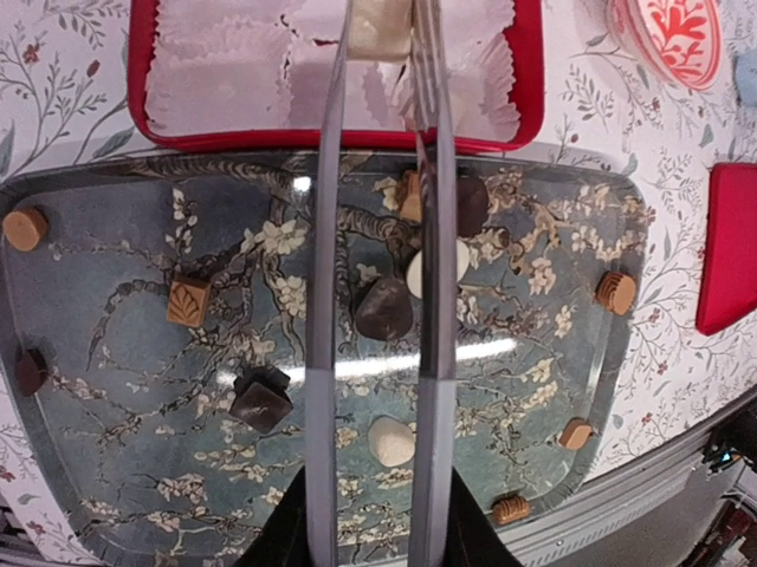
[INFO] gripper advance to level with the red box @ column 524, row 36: 15 cm
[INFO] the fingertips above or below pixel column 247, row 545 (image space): above
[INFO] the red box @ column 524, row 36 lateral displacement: right by 8 cm
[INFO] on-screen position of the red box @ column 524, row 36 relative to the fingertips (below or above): above
